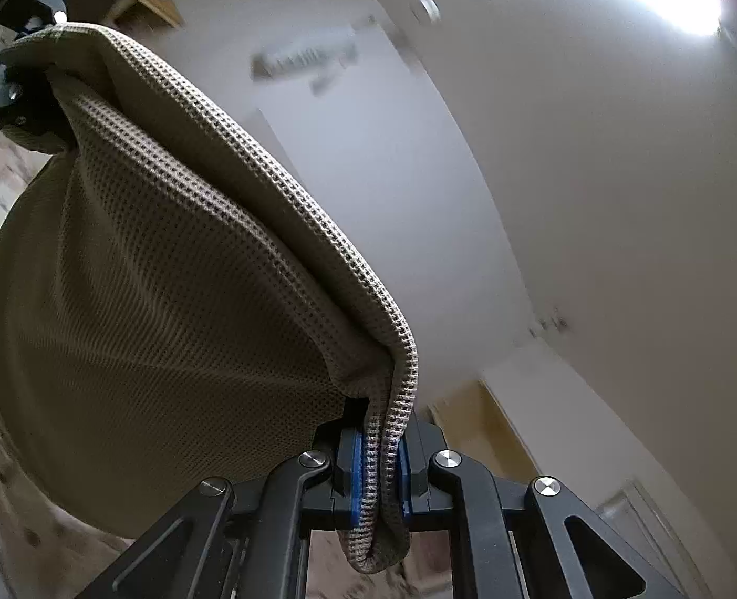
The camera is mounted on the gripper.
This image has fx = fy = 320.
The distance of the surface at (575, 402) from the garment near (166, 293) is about 127.1 centimeters.
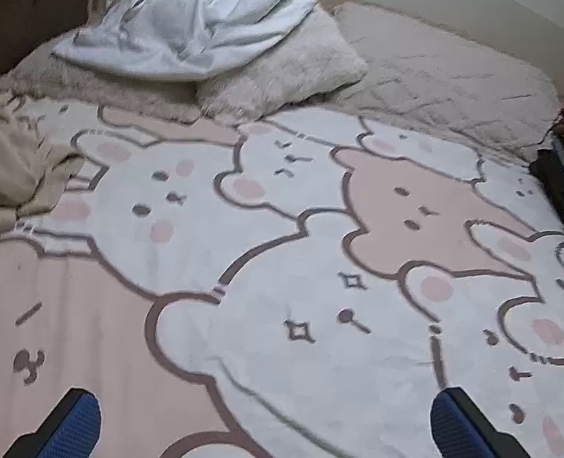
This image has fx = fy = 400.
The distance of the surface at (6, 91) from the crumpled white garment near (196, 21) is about 40.4 centimeters.
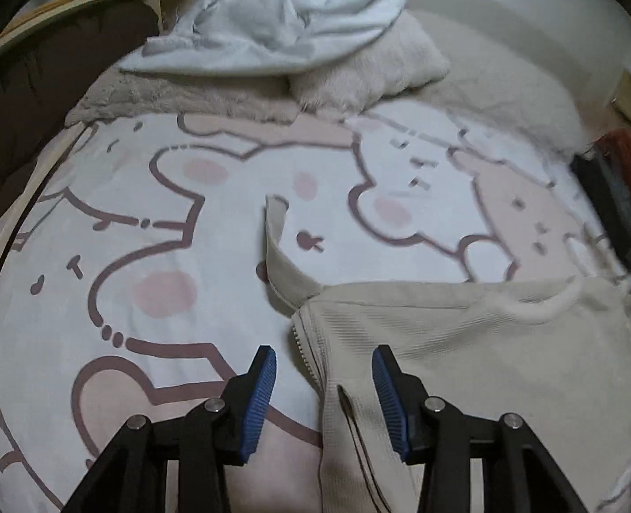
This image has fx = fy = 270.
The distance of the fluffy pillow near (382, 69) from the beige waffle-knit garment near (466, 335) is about 44.1 centimeters.
